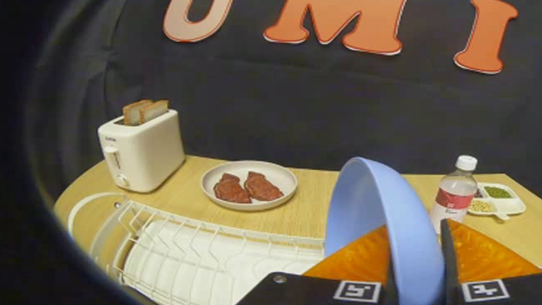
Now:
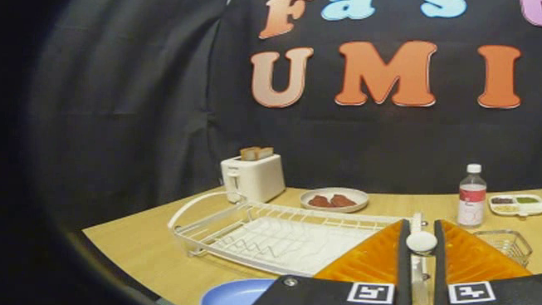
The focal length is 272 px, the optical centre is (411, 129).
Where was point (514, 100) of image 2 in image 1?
[495, 66]
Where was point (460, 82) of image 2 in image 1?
[437, 32]
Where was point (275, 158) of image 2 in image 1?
[170, 116]
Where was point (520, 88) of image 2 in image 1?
[505, 53]
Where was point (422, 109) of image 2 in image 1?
[379, 58]
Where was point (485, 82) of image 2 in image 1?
[468, 38]
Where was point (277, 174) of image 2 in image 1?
[173, 140]
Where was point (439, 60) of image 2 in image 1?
[419, 0]
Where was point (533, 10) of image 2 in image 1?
out of view
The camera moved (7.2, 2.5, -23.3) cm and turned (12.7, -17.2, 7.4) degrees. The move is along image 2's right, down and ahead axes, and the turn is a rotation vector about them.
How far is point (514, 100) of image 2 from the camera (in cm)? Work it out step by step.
Match in image 1: (495, 66)
Lens distortion: too large to triangulate
Estimated depth ~ 87.1 cm
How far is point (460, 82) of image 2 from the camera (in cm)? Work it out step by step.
Match in image 1: (437, 32)
Lens distortion: too large to triangulate
Estimated depth ~ 87.4 cm
